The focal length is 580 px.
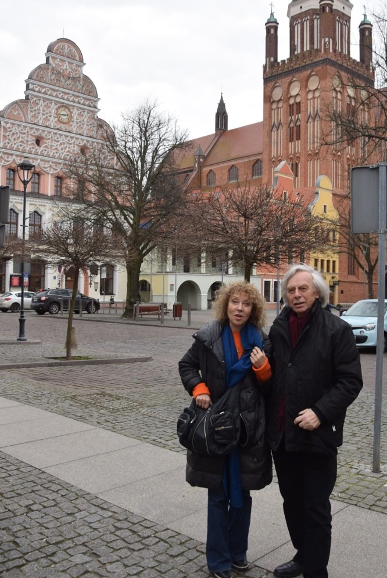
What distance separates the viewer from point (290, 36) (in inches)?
2696

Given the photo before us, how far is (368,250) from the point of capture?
40.6m

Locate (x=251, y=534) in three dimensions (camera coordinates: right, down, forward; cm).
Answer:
(38, 163, 388)

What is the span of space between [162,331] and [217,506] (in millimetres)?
21626

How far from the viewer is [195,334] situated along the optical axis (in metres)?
3.33

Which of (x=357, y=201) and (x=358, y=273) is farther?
(x=358, y=273)

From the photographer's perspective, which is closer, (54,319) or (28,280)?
(54,319)

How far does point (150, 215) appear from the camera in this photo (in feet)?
110

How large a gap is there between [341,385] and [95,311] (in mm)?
38084

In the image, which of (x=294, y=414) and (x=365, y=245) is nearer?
(x=294, y=414)

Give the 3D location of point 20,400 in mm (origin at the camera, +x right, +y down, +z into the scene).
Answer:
(-2456, 1589, 8388)

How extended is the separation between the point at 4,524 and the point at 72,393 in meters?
4.93

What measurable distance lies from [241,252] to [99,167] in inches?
576

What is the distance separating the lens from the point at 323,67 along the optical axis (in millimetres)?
62172

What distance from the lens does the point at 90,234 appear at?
14535mm

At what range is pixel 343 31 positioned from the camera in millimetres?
67426

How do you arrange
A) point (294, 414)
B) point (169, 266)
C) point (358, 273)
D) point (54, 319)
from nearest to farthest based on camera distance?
point (294, 414) < point (54, 319) < point (169, 266) < point (358, 273)

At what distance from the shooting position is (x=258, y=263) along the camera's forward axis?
20.2 meters

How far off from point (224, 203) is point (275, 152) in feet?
155

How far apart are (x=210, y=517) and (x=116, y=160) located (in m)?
35.1

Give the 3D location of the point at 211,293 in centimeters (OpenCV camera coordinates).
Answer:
(167, 44, 5289)

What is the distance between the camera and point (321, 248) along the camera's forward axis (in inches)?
951

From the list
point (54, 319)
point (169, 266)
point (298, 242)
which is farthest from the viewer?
point (169, 266)
